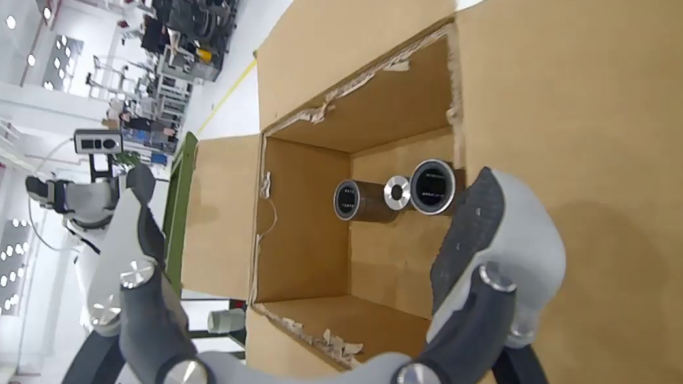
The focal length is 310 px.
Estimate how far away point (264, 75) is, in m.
0.42
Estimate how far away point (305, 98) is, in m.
0.33
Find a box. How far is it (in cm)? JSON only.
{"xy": [592, 100], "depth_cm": 11.5}
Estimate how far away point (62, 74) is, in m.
5.58
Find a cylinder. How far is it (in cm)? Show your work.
Pixel: (430, 186)
Edges: (432, 158), (432, 215)
Apparent size = 215 - 158 = 57 px
Actual size ≈ 5.2 cm
Distance from the camera = focal length × actual size / apparent size = 310 × 5.2 / 57 = 28.3 cm
